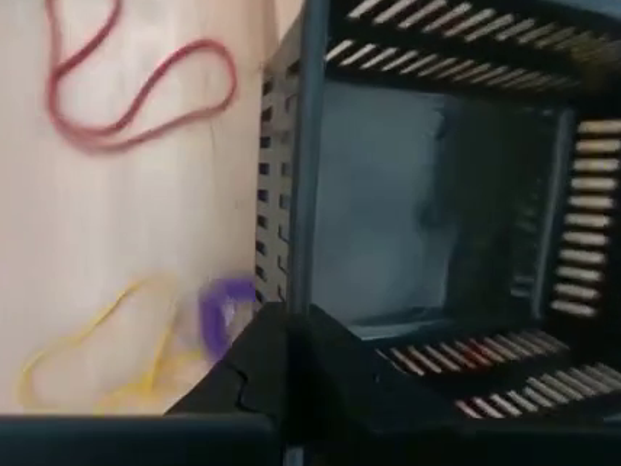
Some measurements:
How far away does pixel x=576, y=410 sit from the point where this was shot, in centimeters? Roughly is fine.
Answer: 18 cm
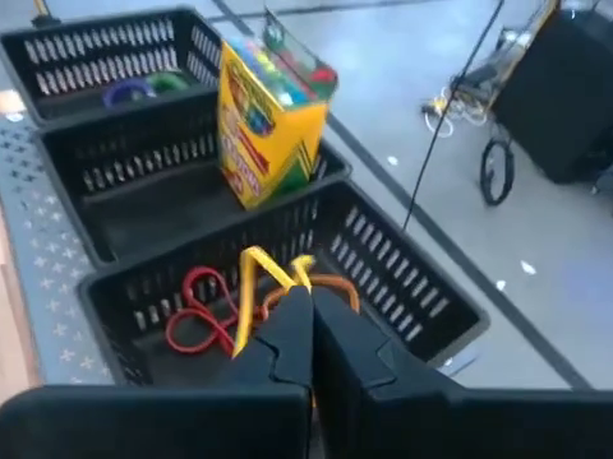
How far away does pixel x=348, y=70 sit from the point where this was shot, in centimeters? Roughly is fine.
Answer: 245 cm
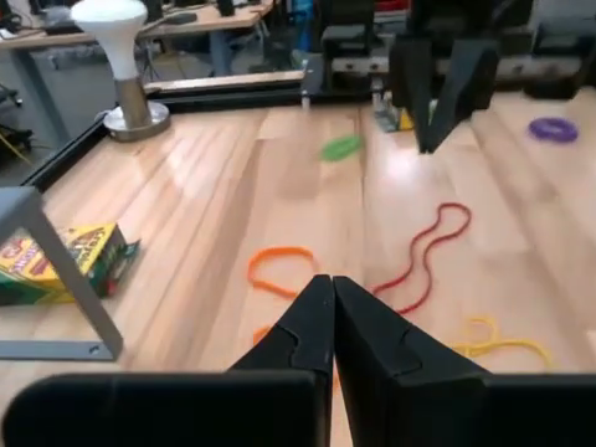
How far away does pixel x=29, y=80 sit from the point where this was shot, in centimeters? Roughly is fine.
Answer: 229 cm
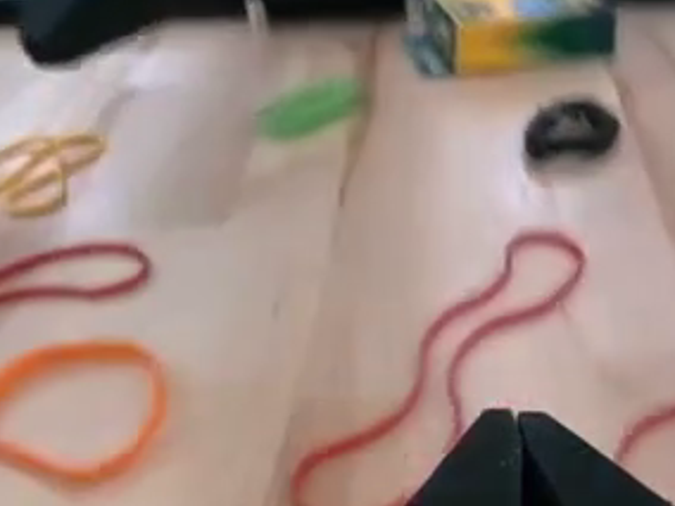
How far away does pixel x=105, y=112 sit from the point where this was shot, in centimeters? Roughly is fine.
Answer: 44 cm
